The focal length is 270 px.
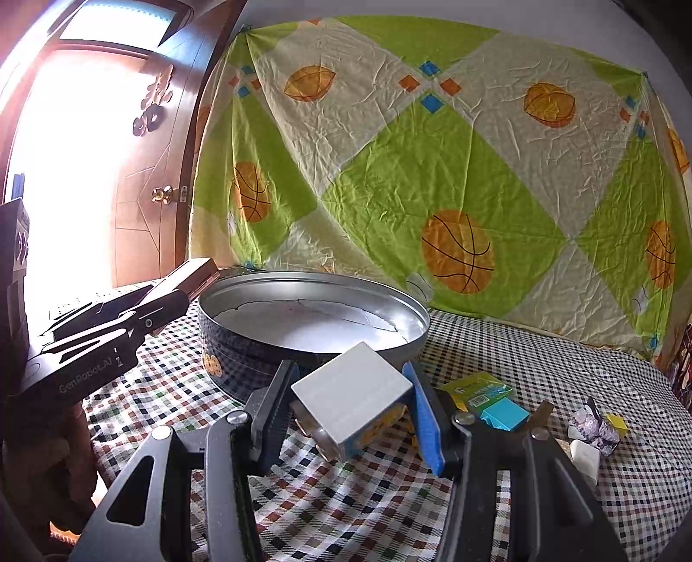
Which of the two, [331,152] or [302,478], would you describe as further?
[331,152]

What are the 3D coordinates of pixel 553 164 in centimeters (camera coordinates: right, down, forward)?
(41.0, -26.8, 36.3)

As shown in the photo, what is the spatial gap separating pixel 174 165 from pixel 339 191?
0.61m

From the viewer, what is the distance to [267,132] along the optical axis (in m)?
0.58

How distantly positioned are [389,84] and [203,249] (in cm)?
67.9

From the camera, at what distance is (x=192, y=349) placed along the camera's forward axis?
268 mm

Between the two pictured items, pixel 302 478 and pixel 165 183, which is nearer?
pixel 302 478

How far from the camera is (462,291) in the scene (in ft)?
1.66

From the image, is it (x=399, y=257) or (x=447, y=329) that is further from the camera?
(x=399, y=257)

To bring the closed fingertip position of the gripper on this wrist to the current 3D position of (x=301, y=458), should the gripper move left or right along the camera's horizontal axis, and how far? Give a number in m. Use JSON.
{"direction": "left", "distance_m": 0.034}

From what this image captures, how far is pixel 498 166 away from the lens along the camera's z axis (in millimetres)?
412

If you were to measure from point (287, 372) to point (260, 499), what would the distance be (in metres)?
0.10

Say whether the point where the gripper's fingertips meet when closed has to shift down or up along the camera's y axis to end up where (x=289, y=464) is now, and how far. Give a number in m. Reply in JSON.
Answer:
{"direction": "down", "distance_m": 0.077}

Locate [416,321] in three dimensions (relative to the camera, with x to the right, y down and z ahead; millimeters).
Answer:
(86, 31, 330)

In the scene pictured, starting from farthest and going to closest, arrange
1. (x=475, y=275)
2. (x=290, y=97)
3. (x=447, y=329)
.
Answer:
(x=290, y=97), (x=475, y=275), (x=447, y=329)

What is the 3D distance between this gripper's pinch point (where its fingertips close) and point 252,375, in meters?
0.10

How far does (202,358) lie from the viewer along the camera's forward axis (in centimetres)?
25.4

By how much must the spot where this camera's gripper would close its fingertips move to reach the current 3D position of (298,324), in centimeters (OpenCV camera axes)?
(-7.3, 0.2, 24.3)

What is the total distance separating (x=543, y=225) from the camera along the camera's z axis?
0.41m

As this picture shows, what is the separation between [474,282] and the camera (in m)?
0.49

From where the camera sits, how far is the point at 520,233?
0.43 m

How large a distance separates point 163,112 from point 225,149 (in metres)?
0.48

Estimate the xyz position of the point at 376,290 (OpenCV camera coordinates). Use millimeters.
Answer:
(42, -11, 402)

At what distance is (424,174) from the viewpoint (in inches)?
18.45

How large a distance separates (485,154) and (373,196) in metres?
0.25

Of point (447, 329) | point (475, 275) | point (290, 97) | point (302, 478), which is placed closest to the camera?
point (302, 478)

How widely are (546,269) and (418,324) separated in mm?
334
